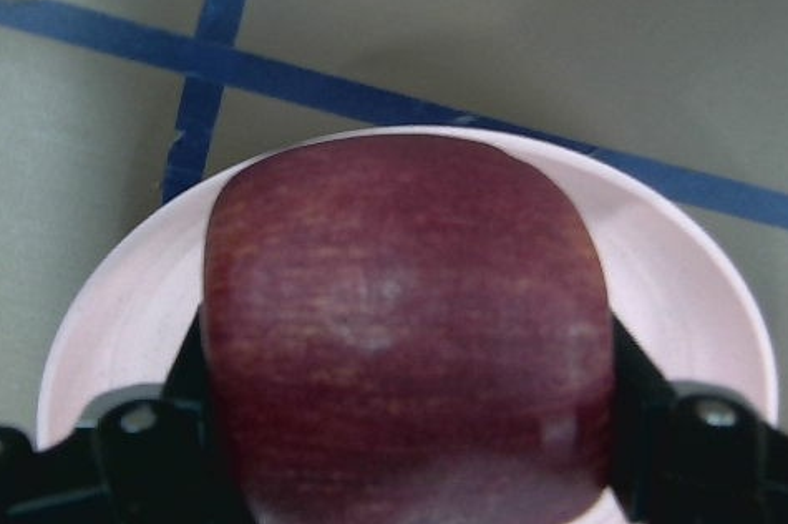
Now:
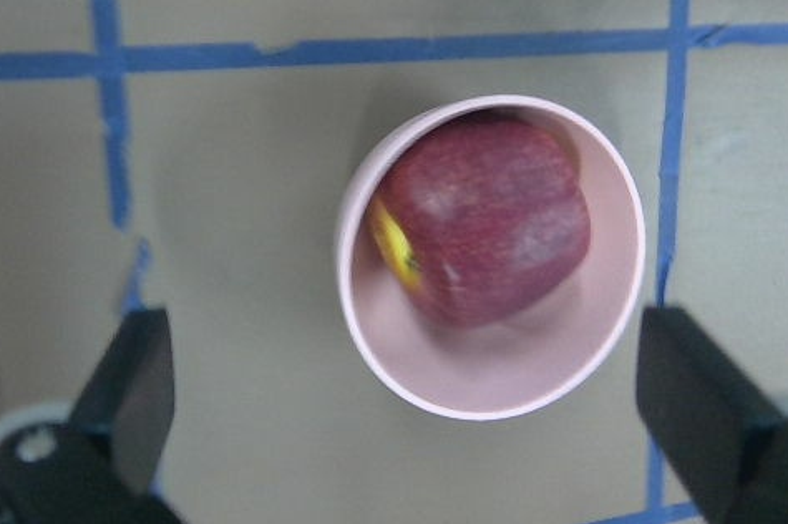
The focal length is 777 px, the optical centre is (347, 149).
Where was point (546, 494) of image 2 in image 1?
out of view
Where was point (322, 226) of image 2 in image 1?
out of view
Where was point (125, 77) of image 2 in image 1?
out of view
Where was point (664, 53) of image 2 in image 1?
out of view
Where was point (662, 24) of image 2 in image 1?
out of view
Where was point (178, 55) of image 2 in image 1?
out of view
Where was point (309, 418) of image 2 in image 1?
out of view
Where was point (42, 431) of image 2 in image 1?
on the gripper
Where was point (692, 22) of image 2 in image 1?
out of view
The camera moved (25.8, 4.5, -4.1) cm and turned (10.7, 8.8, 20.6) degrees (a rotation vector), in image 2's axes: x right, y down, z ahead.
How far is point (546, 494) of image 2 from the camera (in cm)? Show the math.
Same point in image 1: out of view, so can't triangulate
Depth ≈ 37.2 cm
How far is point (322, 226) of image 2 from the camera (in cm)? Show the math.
Same point in image 1: out of view, so can't triangulate
Depth ≈ 31.8 cm
